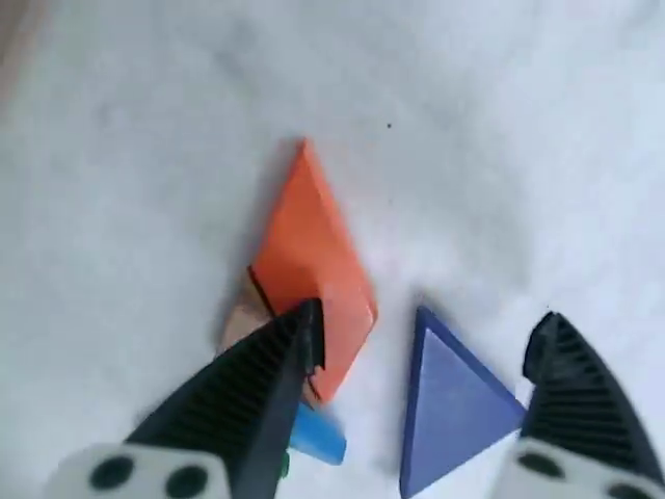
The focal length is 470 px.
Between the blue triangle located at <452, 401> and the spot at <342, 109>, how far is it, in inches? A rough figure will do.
3 inches

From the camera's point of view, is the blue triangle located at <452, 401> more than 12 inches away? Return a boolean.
false

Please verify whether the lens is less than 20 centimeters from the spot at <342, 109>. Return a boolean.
true

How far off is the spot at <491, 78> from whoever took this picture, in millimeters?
103 millimeters

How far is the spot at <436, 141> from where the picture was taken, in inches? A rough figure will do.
4 inches

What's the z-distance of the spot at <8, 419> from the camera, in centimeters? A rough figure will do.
14 centimeters

